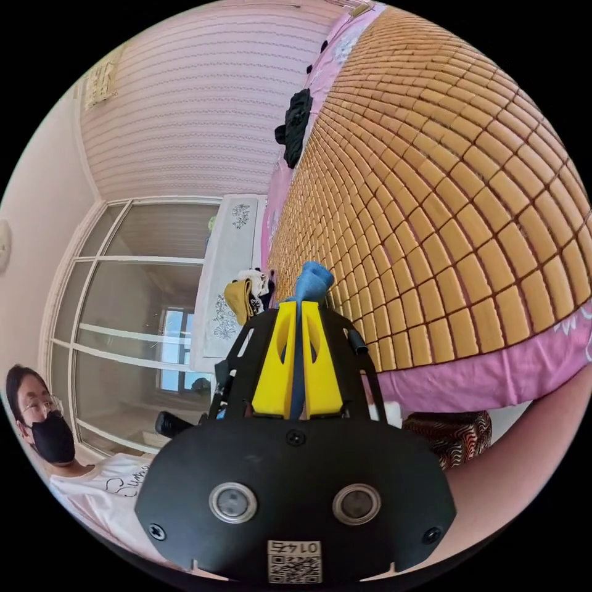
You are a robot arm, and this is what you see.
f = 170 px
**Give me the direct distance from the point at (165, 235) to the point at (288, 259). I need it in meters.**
roughly 1.659 metres

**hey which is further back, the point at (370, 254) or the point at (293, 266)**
the point at (293, 266)

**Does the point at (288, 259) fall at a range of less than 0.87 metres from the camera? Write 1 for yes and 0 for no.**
1

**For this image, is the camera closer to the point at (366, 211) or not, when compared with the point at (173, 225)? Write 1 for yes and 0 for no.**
1

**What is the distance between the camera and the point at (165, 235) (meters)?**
roughly 1.456 metres

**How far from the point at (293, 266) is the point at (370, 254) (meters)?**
roughly 0.398 metres

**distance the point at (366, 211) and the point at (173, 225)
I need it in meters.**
roughly 2.077 metres

